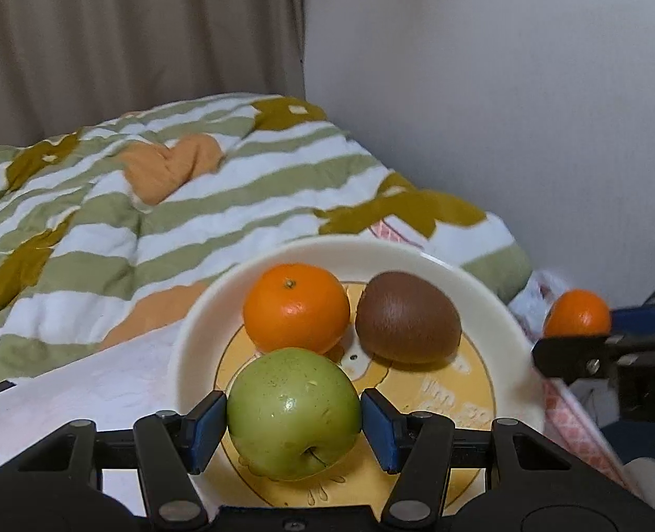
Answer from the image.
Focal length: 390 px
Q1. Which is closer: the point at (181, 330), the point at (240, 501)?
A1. The point at (240, 501) is nearer.

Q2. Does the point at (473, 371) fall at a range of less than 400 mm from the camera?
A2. Yes

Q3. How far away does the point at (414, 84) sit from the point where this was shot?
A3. Close to 821 mm.

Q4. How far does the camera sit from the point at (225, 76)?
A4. Roughly 1237 mm.

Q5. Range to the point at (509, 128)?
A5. Somewhere near 655 mm.

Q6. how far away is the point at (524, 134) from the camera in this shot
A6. About 630 mm.

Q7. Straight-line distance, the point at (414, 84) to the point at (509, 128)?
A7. About 267 mm apart.

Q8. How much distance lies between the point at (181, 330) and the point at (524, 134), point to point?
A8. Close to 681 mm.

